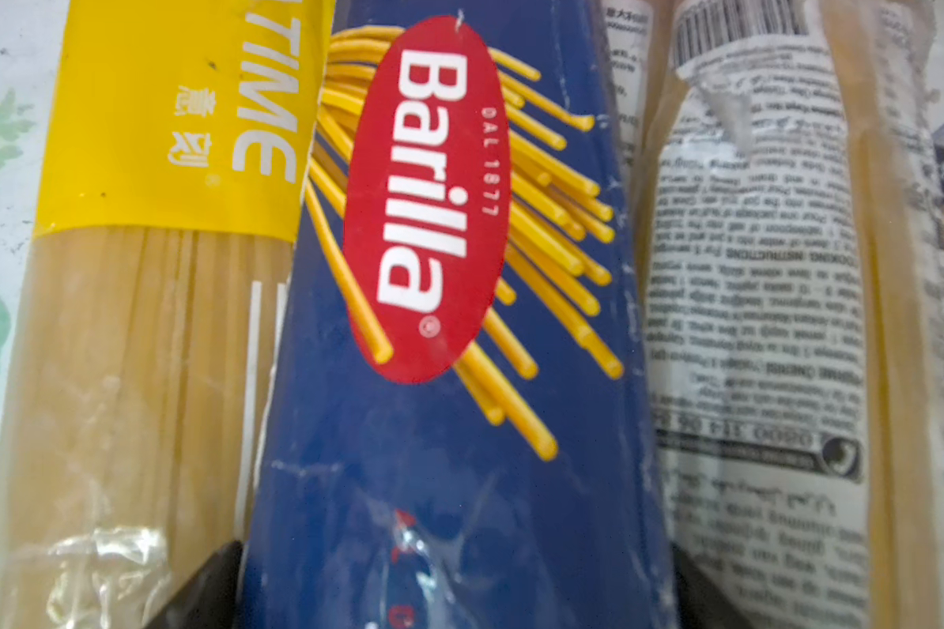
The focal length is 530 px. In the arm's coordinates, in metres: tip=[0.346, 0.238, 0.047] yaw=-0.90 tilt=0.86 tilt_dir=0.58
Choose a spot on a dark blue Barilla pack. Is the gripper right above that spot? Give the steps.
Dark blue Barilla pack: at (457, 563)
Where the gripper would land: (439, 575)
Offset right in the picture: about 0.000 m
Offset up in the picture: about 0.004 m
Picture right, in the arm's axes = (cos(yaw), sin(yaw)) = (cos(-0.90), sin(-0.90)) = (0.622, -0.783)
Picture up, in the arm's axes = (-sin(yaw), cos(yaw)) = (0.783, 0.622)
Move = offset right * picture right + offset up * picture up = 0.000 * (0.622, -0.783) + 0.004 * (0.783, 0.622) = (0.003, 0.002) m
Target = tip + move = (0.346, 0.238) + (0.003, 0.002) = (0.349, 0.240) m
Length of the move = sqrt(0.003^2 + 0.002^2) = 0.004 m
Lined up (within 0.02 m)? 0.004 < 0.02, so yes
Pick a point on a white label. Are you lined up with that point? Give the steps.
White label: at (631, 16)
Where the gripper would land: (439, 575)
Offset right in the picture: about 0.063 m
Offset up in the picture: about 0.142 m
Picture right, in the arm's axes = (cos(yaw), sin(yaw)) = (cos(-0.90), sin(-0.90)) = (0.622, -0.783)
Picture up, in the arm's axes = (-sin(yaw), cos(yaw)) = (0.783, 0.622)
Move = offset right * picture right + offset up * picture up = 0.063 * (0.622, -0.783) + 0.142 * (0.783, 0.622) = (0.150, 0.039) m
Target = tip + move = (0.346, 0.238) + (0.150, 0.039) = (0.496, 0.277) m
Length of the move = sqrt(0.150^2 + 0.039^2) = 0.155 m
Lined up (within 0.02 m)? 0.155 >= 0.02, so no
